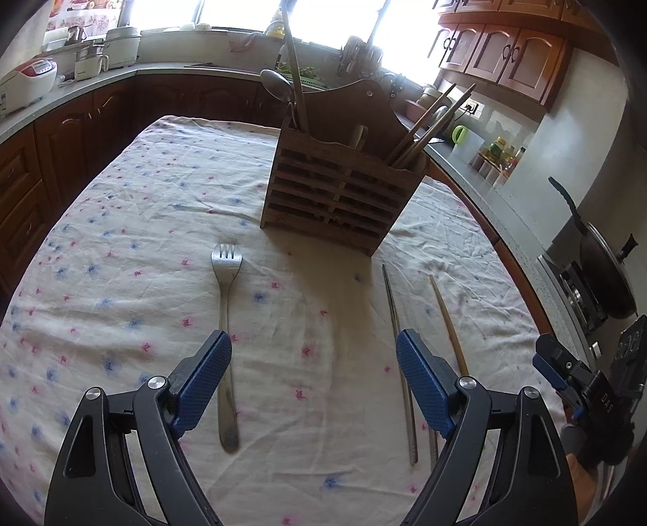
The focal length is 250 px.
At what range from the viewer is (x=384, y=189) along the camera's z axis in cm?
23.4

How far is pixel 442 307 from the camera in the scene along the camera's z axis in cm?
27.6

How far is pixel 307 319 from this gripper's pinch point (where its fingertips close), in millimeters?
82

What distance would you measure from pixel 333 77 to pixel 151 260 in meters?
1.647

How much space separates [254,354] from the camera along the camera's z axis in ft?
0.575

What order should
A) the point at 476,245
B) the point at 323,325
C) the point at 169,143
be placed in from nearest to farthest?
the point at 323,325 → the point at 169,143 → the point at 476,245

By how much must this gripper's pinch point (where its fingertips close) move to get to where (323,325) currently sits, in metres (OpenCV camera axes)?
(0.011, 0.017, 0.082)

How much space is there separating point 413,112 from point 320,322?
1676mm

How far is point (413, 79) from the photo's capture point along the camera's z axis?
1427 millimetres

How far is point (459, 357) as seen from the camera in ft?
0.750

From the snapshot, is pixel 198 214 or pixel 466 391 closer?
pixel 466 391

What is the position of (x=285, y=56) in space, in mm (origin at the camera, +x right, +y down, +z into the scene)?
(-156, -1278, 1125)

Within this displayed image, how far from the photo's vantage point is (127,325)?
151 millimetres

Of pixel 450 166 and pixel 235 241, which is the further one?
pixel 450 166

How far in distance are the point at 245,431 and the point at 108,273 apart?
17.6 centimetres

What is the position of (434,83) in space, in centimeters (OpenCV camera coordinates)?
(99.7, -146.6, 142.9)

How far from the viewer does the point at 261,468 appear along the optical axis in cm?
12.0

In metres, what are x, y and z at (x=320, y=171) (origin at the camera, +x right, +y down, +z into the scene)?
(0.008, -0.089, 0.224)

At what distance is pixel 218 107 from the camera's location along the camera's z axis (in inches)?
39.73

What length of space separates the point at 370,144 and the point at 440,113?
4.441 feet

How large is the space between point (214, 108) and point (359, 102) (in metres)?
1.130

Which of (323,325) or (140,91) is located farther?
(140,91)

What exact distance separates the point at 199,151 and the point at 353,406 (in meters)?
0.408

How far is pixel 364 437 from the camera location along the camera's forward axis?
0.153 m

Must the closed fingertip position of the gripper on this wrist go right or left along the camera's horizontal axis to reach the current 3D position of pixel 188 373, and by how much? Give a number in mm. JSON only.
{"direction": "left", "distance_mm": 44}

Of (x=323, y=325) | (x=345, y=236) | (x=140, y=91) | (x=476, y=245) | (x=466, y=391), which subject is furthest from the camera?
(x=140, y=91)

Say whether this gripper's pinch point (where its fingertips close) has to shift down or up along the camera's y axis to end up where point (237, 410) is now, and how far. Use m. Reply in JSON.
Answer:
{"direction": "down", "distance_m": 0.063}
